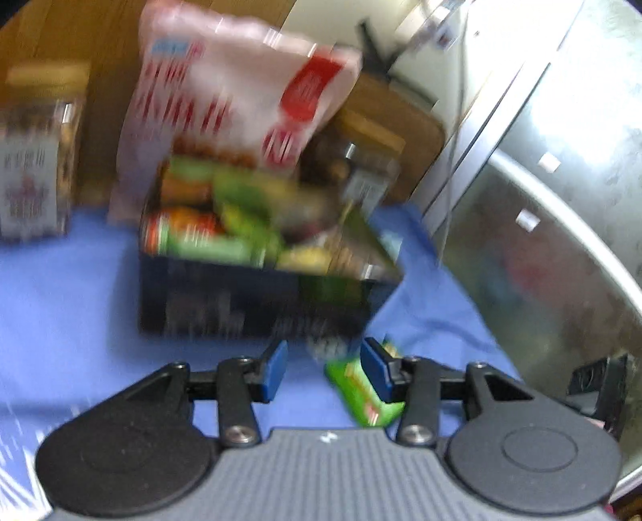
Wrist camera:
Straight-line distance, the small green packet at <361, 391> to pixel <144, 274>? Answer in a sentence. Don't guess: give "none" if it isn't shown.
The vector from the small green packet at <361, 391> to pixel <144, 274> has a length of 17.7 cm.
At which pixel can you see the dark open box, and how far away, in centimetres? Don't guess: give "none" if it isn't shown.
<240, 296>, 19.1 cm
Could you check which is nearer to the camera, pixel <215, 346> or pixel <486, 100>? Answer in a sentence.
Of pixel <215, 346> and pixel <486, 100>, the one in front from the camera's view is pixel <215, 346>.
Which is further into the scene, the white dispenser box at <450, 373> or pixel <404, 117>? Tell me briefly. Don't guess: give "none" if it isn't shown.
none
